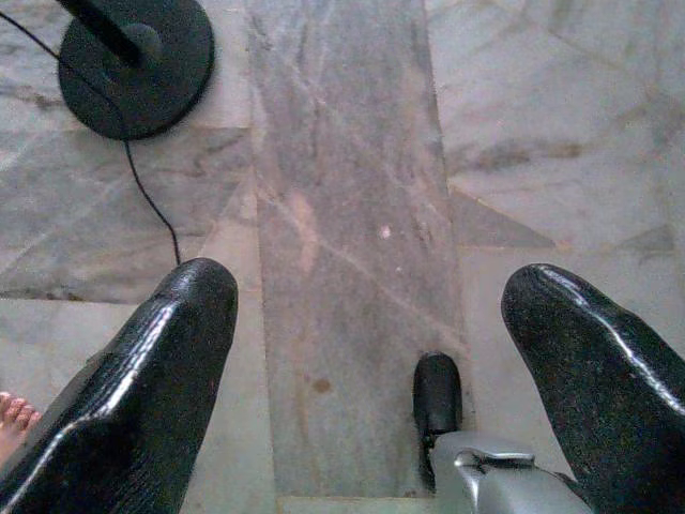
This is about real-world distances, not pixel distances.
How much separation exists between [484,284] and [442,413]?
0.673 ft

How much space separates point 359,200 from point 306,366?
0.922ft

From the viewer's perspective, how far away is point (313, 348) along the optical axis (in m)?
0.690

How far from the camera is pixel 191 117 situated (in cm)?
77.5

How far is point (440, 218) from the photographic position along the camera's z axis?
0.695m

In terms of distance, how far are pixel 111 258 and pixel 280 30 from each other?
0.508m

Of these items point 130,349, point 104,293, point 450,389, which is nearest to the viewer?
point 130,349

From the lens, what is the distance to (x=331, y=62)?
29.76 inches

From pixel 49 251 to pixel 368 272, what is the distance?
58.5cm

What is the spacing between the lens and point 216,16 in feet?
2.623

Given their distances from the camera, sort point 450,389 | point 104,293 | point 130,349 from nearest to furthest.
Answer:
1. point 130,349
2. point 450,389
3. point 104,293

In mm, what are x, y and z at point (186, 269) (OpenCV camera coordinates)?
(-35, 3, 95)

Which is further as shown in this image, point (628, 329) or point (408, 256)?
point (408, 256)

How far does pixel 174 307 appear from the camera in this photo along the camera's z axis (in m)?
0.075

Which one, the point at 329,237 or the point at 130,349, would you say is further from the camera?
the point at 329,237

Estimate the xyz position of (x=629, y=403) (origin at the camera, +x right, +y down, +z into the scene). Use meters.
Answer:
(0.042, 0.022, 0.065)

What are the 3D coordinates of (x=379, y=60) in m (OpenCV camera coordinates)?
(0.055, -0.334, 0.746)

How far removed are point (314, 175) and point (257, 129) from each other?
13.5 centimetres

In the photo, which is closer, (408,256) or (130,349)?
(130,349)

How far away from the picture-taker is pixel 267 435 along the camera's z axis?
0.681 meters

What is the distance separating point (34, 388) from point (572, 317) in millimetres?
917

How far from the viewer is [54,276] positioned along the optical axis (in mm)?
773

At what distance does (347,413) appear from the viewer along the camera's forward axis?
67.1 centimetres
